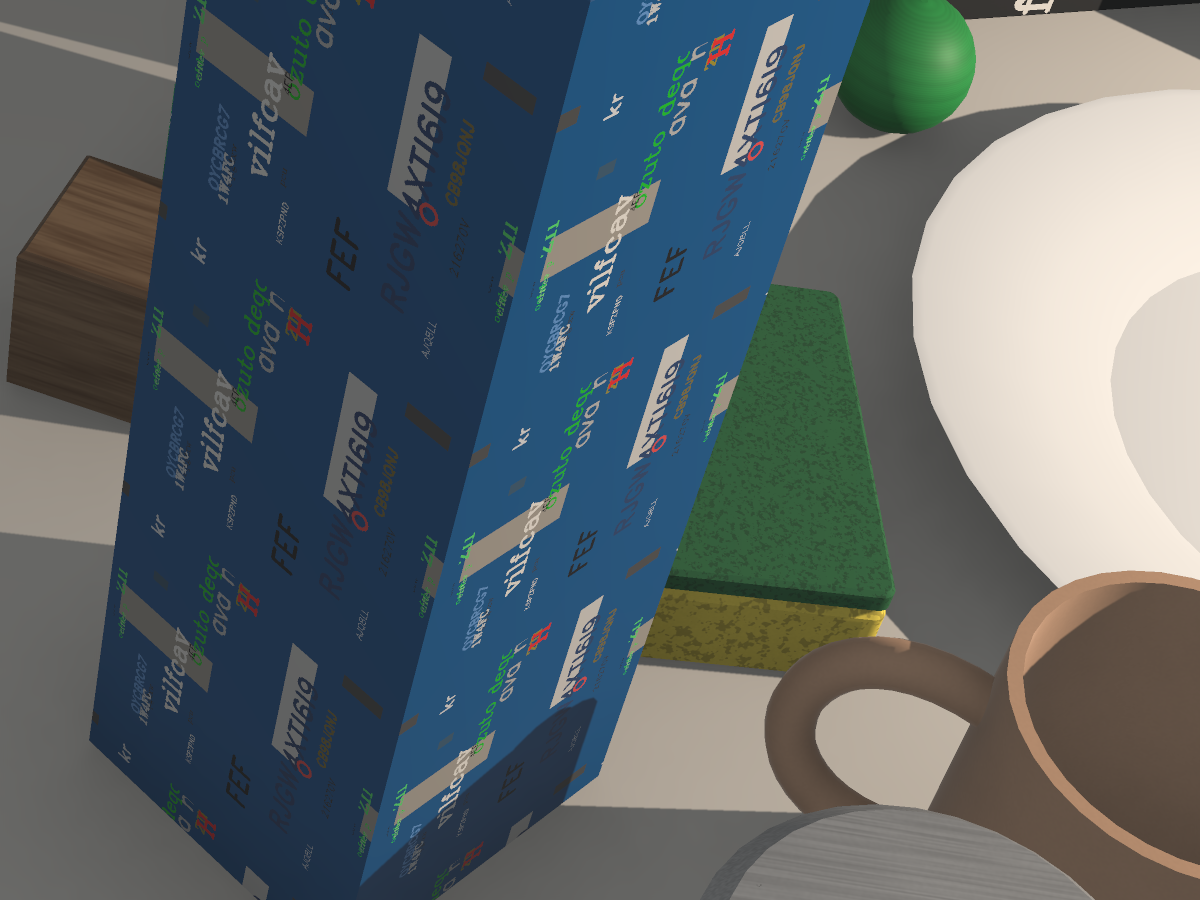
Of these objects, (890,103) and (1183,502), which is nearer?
(1183,502)

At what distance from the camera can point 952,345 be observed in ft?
2.04

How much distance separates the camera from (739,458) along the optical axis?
1.833 ft

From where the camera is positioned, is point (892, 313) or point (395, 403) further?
point (892, 313)

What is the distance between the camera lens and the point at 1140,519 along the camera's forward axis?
1.992 ft

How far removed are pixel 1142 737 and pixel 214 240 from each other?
223 millimetres

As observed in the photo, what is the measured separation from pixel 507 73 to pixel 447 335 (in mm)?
47

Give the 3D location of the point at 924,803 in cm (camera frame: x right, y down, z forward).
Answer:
(6.8, 7.4, 53.8)

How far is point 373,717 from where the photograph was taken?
1.413 feet

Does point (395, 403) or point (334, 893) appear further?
point (334, 893)

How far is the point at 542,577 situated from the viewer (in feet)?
1.43

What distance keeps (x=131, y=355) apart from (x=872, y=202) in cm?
22.4

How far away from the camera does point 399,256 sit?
375 mm

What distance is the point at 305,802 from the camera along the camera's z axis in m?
0.46

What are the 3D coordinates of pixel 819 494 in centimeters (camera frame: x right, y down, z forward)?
(4.8, 1.0, 55.6)

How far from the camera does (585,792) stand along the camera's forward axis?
52.0cm

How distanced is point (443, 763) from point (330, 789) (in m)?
0.02
